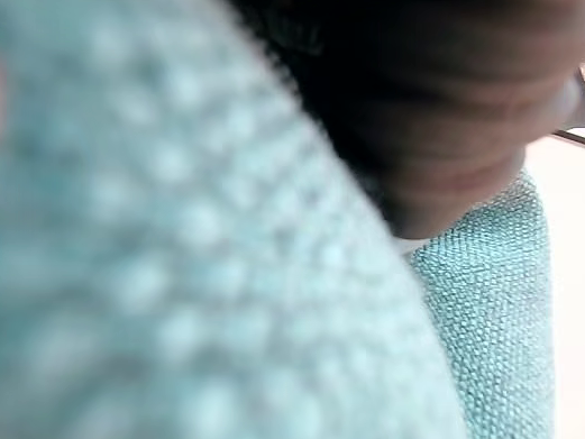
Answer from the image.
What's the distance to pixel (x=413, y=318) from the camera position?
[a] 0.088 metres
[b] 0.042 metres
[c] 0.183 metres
[a]
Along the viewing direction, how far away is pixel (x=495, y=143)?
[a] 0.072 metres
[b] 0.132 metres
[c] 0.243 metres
[a]
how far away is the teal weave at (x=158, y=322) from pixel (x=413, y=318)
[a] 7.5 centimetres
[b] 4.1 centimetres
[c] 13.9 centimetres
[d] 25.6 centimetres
[a]
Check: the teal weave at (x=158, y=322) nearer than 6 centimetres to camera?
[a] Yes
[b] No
[b]
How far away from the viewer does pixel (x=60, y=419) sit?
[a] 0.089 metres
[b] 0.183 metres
[a]
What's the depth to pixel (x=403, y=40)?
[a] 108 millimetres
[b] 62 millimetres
[b]
